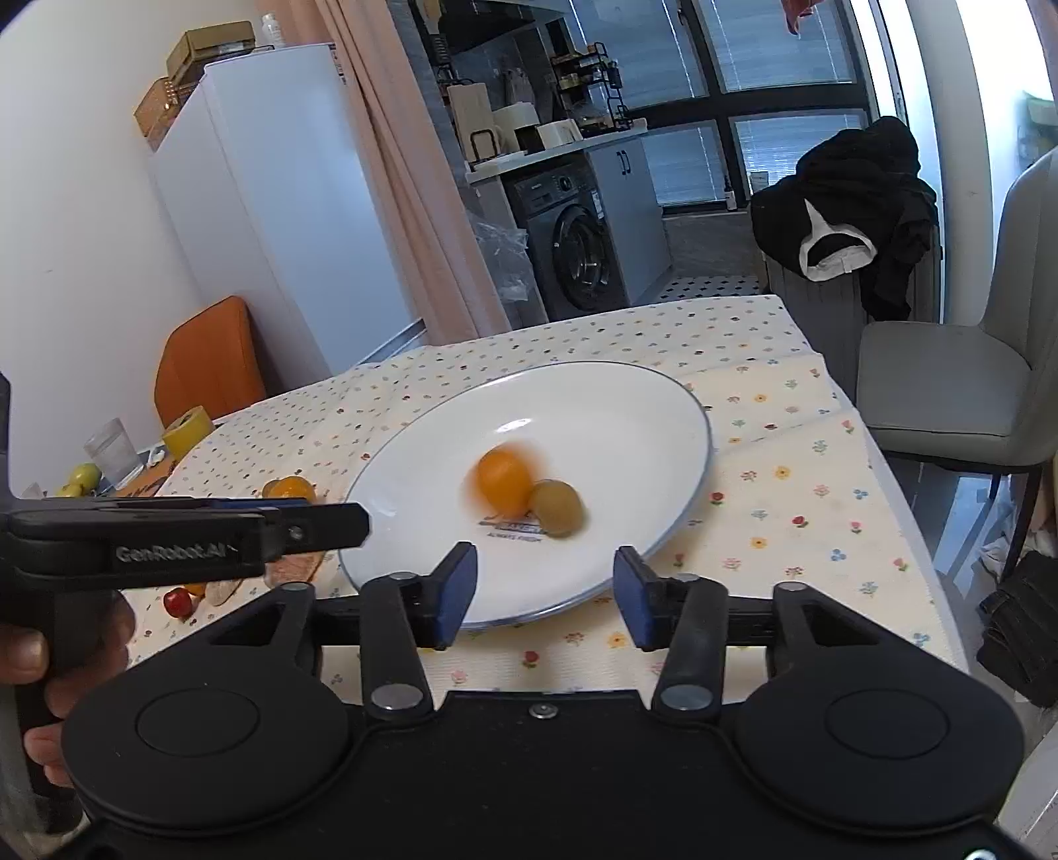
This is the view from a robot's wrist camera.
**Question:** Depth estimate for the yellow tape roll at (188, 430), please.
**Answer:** The depth is 55.4 cm.

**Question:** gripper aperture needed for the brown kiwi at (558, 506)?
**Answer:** roughly 2.4 cm

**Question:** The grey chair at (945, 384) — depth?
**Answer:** That's 67.8 cm.

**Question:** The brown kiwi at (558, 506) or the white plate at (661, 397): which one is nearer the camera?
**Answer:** The brown kiwi is the nearer one.

